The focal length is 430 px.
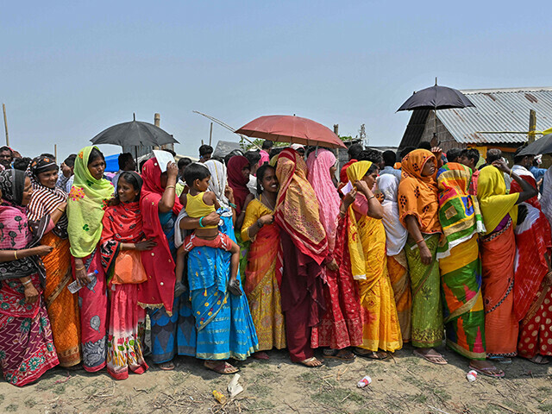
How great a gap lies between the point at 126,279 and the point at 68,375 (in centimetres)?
98

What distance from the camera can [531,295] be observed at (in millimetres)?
4123

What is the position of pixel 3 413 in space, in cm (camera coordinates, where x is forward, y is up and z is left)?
(327, -157, 207)

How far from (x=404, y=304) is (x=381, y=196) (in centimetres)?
114

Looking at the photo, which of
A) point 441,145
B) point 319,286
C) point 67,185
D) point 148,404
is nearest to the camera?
point 148,404

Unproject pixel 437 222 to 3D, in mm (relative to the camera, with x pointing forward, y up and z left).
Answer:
(4204, -159, -1607)

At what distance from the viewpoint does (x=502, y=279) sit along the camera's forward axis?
13.7 ft

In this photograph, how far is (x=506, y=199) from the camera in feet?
13.2

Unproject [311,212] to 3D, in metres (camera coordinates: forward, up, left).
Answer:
(4.01, -0.05, -0.34)

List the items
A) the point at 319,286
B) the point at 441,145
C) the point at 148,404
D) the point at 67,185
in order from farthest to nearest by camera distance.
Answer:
1. the point at 441,145
2. the point at 67,185
3. the point at 319,286
4. the point at 148,404

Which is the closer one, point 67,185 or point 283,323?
point 283,323

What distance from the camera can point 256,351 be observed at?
4.16m

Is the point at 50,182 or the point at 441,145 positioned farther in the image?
the point at 441,145

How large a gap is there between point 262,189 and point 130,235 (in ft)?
4.35

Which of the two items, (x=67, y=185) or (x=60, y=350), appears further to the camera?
(x=67, y=185)

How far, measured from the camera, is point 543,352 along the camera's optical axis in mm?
4230

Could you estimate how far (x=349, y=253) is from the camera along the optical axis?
13.7 ft

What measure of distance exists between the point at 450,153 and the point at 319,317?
303cm

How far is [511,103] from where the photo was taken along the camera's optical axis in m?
16.7

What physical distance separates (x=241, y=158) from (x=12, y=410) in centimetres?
287

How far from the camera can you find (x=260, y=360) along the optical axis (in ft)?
13.6

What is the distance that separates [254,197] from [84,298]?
182 centimetres

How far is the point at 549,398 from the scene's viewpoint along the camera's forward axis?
11.8 feet
